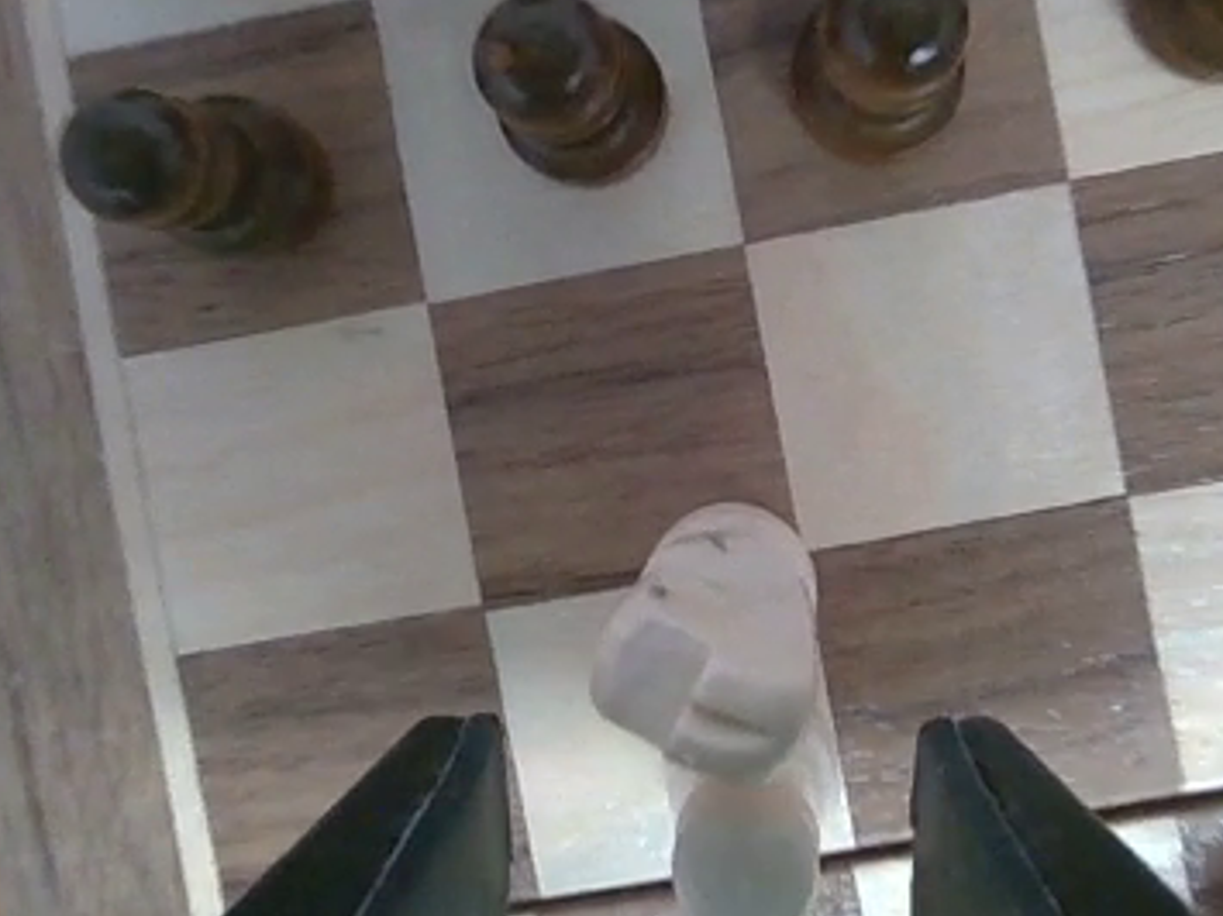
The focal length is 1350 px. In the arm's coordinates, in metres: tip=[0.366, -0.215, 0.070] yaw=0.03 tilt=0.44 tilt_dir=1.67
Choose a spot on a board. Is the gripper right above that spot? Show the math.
Board: pixel (1155, 397)
Spot straight below the gripper: (716, 778)
Offset right in the picture ≈ 0.040 m
Offset up in the picture ≈ 0.027 m
Picture right, in the arm's axes = (cos(yaw), sin(yaw)) = (cos(0.03), sin(0.03)) = (1.000, 0.030)
Picture up, in the arm's axes = (-sin(yaw), cos(yaw)) = (-0.030, 1.000)
Move = offset right × picture right + offset up × picture up = 0.040 × (1.000, 0.030) + 0.027 × (-0.030, 1.000) = (0.039, 0.028) m
Target = tip + move = (0.366, -0.215) + (0.039, 0.028) = (0.405, -0.187) m
Distance to move = √(0.039² + 0.028²) = 0.048 m
Lined up (within 0.02 m)? 0.048 ≥ 0.02, so no
